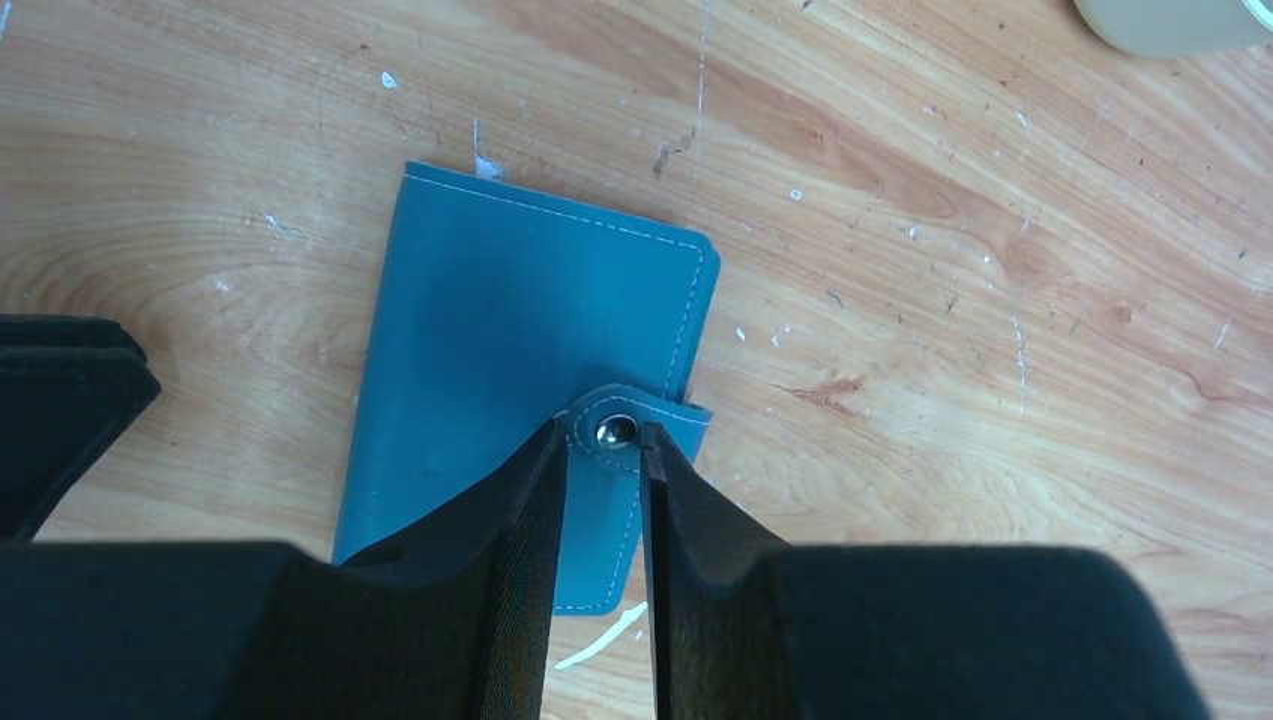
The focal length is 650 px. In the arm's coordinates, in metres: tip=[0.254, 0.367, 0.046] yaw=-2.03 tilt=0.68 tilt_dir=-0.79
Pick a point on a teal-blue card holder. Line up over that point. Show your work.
Teal-blue card holder: at (512, 362)
Where the gripper would land: (599, 432)
Gap right in the picture ≈ -0.020 m
Gap up in the picture ≈ 0.017 m
Picture right, in the arm's axes = (cos(yaw), sin(yaw)) = (cos(-2.03), sin(-2.03)) = (-0.443, -0.896)
Picture up, in the arm's axes = (-sin(yaw), cos(yaw)) = (0.896, -0.443)
Move = gap right × picture right + gap up × picture up = -0.020 × (-0.443, -0.896) + 0.017 × (0.896, -0.443) = (0.024, 0.010) m
Target = tip + move = (0.254, 0.367) + (0.024, 0.010) = (0.278, 0.377) m
Distance to move = √(0.024² + 0.010²) = 0.026 m
Lined up before moving (within 0.02 m)? 0.026 ≥ 0.02, so no
